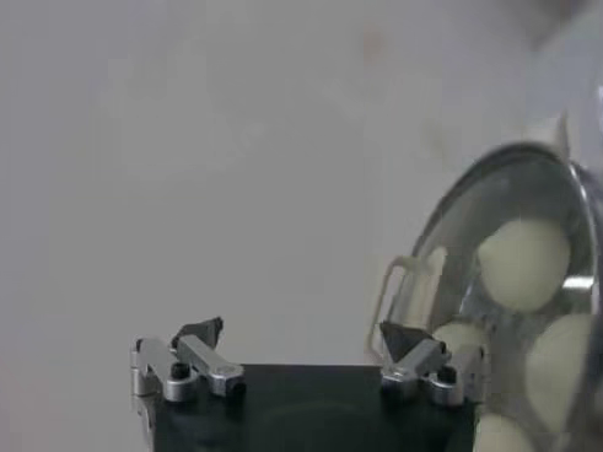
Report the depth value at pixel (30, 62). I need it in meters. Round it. Somewhere near 0.58 m.
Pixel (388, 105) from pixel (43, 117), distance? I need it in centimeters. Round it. That's roughly 55 cm.
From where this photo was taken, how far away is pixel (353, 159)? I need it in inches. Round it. Pixel (353, 159) sits about 27 in away.
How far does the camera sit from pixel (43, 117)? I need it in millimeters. About 580 mm from the camera.
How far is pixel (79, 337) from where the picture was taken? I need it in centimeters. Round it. Pixel (79, 337) sits about 59 cm away.
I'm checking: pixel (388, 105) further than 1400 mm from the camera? no
